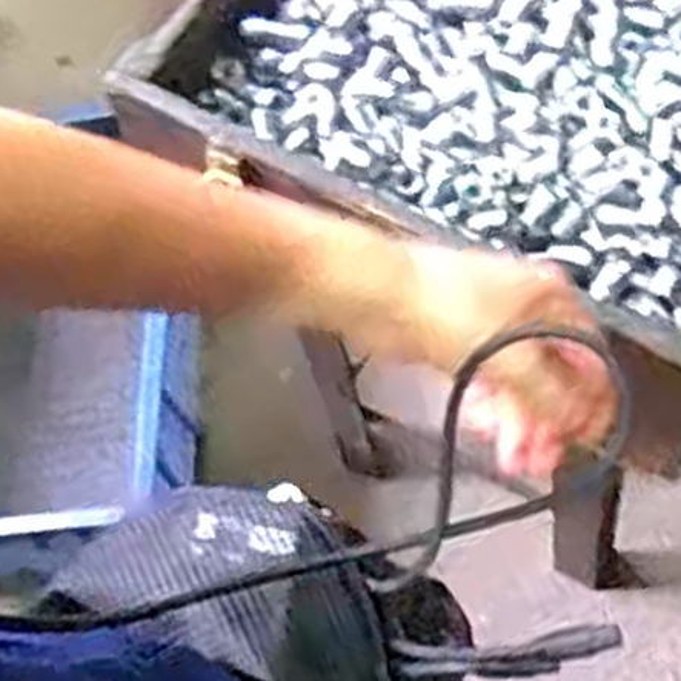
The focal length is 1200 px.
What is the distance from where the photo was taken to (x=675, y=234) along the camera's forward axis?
591 millimetres

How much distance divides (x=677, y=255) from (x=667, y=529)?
0.479m

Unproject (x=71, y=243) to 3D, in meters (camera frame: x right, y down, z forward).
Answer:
(-0.092, -0.034, 0.423)

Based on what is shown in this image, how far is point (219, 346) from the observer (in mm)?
1152

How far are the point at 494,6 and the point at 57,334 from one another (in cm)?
72.0

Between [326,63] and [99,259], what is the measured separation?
10.38 inches

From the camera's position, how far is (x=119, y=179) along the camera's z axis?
41.4 centimetres

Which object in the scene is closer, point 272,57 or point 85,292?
point 85,292

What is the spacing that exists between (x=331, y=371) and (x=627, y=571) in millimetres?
303

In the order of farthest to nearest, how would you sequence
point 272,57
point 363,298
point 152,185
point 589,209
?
point 272,57
point 589,209
point 363,298
point 152,185

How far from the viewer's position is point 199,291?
45.5 centimetres

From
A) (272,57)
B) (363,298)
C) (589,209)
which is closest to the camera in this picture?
(363,298)

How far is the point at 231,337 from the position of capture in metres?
1.148

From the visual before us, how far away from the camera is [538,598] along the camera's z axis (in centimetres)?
101.9

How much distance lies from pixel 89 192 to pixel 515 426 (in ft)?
0.778

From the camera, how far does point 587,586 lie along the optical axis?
39.85 inches

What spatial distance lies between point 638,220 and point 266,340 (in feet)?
1.907

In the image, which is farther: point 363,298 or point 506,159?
point 506,159

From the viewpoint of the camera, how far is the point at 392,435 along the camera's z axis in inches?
38.83

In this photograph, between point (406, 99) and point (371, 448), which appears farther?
point (371, 448)

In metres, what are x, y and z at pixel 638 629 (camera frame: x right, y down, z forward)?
(0.248, 0.240, 0.994)

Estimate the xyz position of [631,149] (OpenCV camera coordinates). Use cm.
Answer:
(14.9, -9.8, 60.5)

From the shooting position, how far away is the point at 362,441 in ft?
3.278
